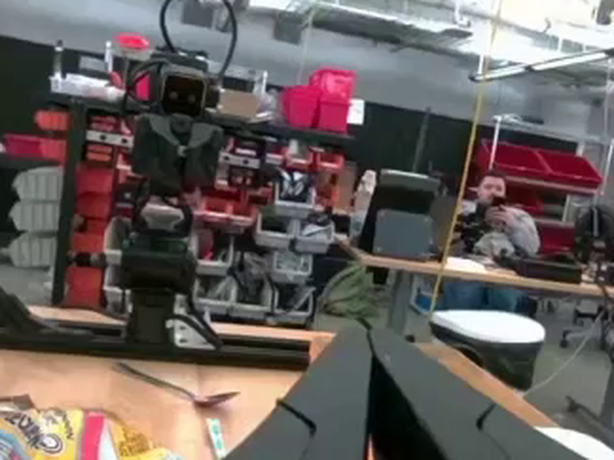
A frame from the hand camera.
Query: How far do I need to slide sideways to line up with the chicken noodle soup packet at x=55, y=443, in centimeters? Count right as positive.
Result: -18.7
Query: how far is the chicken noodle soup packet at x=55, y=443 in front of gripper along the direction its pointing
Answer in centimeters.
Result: 25.8
